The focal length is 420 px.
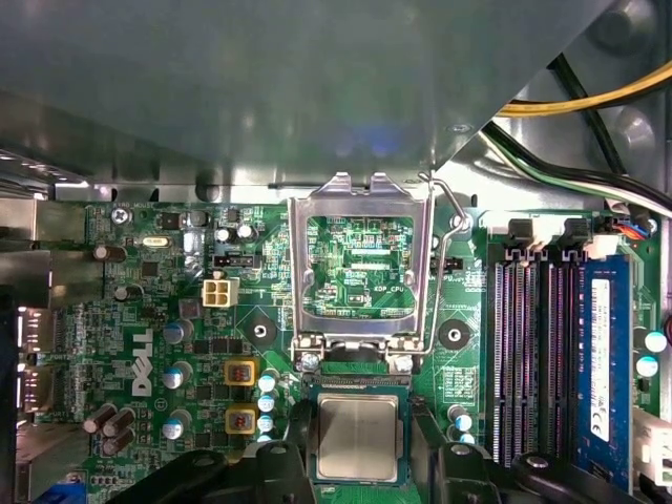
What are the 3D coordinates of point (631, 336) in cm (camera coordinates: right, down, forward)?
(9.2, 2.5, 12.8)

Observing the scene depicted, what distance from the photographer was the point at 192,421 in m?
0.161

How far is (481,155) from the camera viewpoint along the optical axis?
0.558 ft

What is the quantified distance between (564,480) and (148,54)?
0.404 feet

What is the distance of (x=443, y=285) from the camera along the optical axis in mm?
162

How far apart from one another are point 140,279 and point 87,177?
1.77 inches

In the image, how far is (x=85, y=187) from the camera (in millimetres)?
172

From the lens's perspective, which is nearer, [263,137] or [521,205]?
[263,137]

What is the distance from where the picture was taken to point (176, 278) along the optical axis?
6.40 inches

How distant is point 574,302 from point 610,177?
5.1cm

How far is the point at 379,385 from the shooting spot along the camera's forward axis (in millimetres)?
155

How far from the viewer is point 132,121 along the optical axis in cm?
9.4

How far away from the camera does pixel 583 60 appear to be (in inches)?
6.81

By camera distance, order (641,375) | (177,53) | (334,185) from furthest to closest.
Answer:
(641,375)
(334,185)
(177,53)

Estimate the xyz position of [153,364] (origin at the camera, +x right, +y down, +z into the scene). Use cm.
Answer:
(-7.2, 4.2, 16.2)

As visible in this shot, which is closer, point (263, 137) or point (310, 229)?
point (263, 137)
